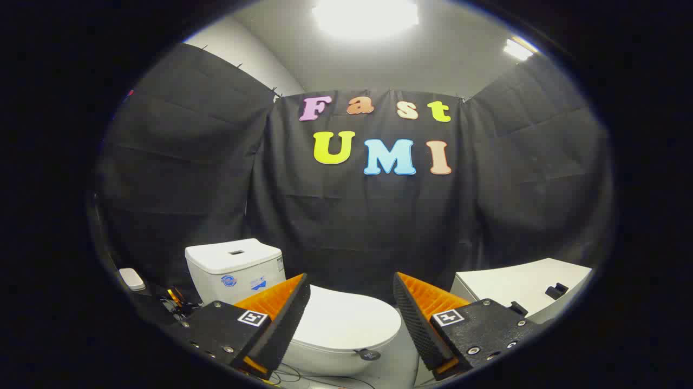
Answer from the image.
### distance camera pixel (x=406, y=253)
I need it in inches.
45.6 inches

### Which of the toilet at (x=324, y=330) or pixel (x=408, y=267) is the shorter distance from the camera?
The toilet at (x=324, y=330)

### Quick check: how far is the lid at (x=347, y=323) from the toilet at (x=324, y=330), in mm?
73 millimetres

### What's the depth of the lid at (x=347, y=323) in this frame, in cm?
40.0 centimetres

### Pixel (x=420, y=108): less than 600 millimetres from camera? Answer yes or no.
No

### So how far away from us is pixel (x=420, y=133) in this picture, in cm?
121.6 centimetres

